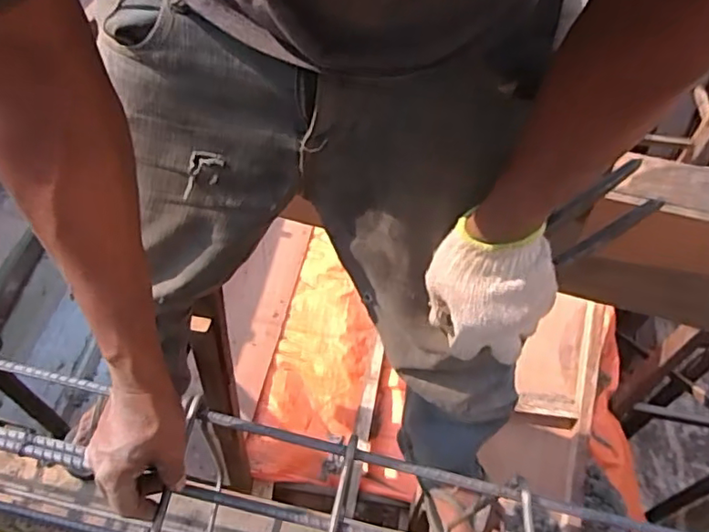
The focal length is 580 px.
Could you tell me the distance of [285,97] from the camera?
479 millimetres

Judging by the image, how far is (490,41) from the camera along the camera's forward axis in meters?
0.440

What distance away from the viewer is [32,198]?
349 mm

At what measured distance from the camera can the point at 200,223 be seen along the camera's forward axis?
0.568m

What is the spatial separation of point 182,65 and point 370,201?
197 millimetres

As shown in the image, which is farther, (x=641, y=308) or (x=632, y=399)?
(x=632, y=399)

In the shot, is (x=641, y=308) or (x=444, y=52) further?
(x=641, y=308)

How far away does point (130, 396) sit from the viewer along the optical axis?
0.421 metres

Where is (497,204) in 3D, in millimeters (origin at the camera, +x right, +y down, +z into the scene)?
(107, -45, 471)

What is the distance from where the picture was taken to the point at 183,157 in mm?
524

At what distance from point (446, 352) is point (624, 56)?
0.347 metres

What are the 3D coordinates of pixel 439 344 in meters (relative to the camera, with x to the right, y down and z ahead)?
(0.086, 0.084, 0.616)

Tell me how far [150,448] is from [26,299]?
2.148 metres

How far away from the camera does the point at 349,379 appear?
219.8 centimetres

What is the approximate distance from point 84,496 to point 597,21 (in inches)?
35.44

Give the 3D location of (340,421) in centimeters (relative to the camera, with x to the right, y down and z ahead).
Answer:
(-5.4, 57.9, 211.8)

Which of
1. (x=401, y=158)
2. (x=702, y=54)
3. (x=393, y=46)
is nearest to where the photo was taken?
(x=702, y=54)

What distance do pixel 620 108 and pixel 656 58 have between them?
32 mm

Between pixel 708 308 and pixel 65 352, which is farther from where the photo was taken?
pixel 65 352

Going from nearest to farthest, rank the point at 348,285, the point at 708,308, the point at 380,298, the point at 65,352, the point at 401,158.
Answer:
the point at 401,158 → the point at 380,298 → the point at 708,308 → the point at 65,352 → the point at 348,285

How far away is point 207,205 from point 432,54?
0.806 feet

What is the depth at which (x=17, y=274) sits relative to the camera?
7.349ft

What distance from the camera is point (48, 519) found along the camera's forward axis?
31.82 inches
